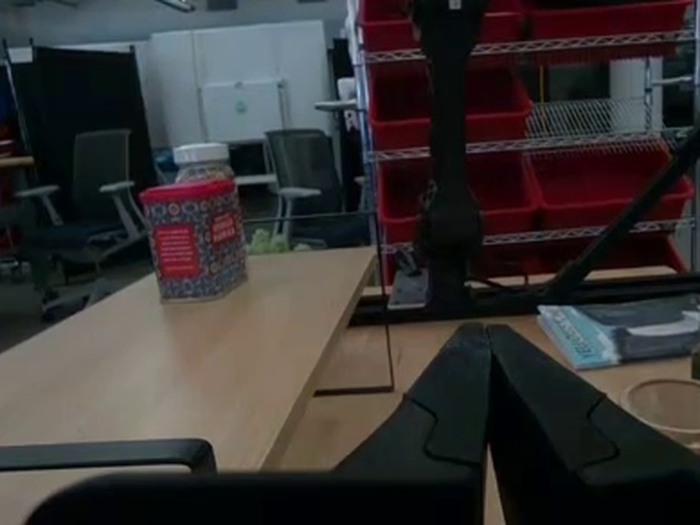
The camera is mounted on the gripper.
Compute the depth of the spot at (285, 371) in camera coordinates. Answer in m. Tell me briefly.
Its depth is about 0.29 m.

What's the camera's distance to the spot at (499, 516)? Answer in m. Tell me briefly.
0.38 m or so.

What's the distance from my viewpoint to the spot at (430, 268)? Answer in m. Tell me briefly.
Depth: 0.77 m.

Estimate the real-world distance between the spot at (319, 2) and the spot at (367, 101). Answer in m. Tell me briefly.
The distance is about 3.10 m.

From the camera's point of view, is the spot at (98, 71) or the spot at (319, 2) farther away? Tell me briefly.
I'd go with the spot at (319, 2).

